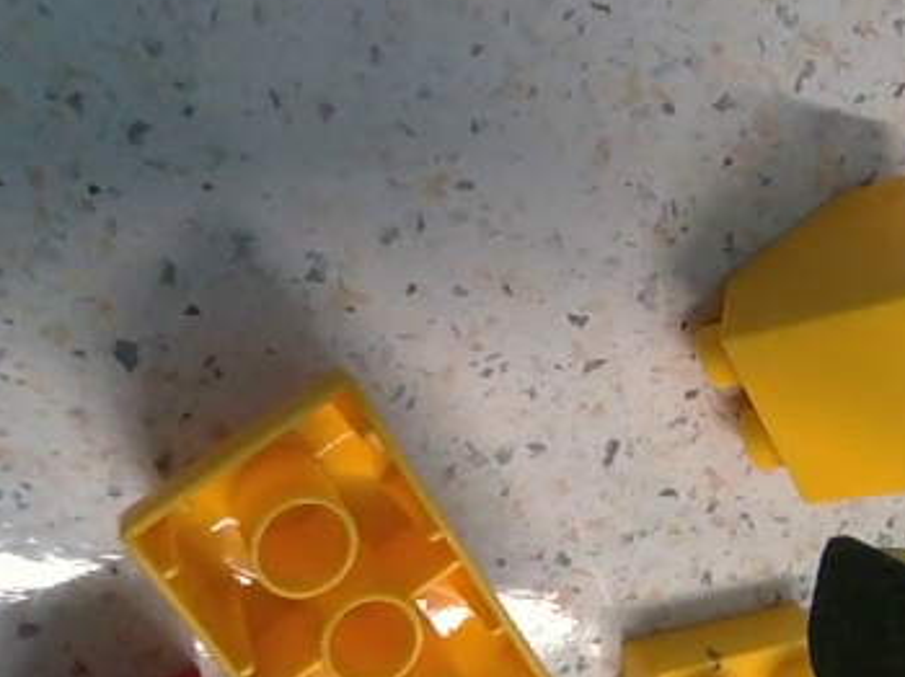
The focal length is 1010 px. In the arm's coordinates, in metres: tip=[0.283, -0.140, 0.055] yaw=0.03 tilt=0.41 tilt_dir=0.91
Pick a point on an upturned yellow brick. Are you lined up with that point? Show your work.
Upturned yellow brick: pixel (350, 611)
Spot straight below the gripper: (270, 469)
Error right in the image ≈ 0.009 m
Error up in the image ≈ -0.018 m
Image right, in the arm's axes = (cos(yaw), sin(yaw)) = (cos(0.03), sin(0.03)) = (1.000, 0.030)
Image up, in the arm's axes = (-sin(yaw), cos(yaw)) = (-0.030, 1.000)
Move = error right × image right + error up × image up = 0.009 × (1.000, 0.030) + (-0.018) × (-0.030, 1.000) = (0.010, -0.018) m
Goal = tip + move = (0.283, -0.140) + (0.010, -0.018) = (0.293, -0.158) m
Length of the move = √(0.010² + (-0.018)²) = 0.021 m
Lined up (within 0.02 m)? 0.021 ≥ 0.02, so no
